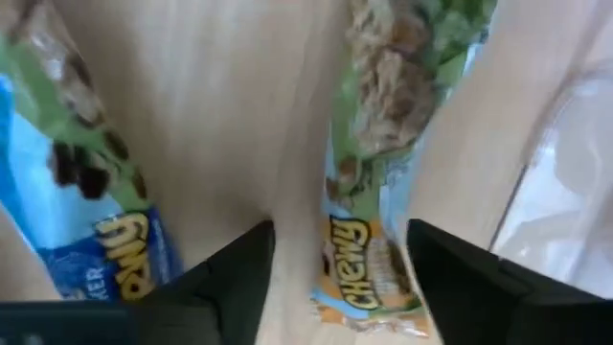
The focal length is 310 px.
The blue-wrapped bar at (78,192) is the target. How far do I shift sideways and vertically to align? Left by 6.1 cm, then up by 2.9 cm
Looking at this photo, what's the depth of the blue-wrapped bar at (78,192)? About 6.8 cm
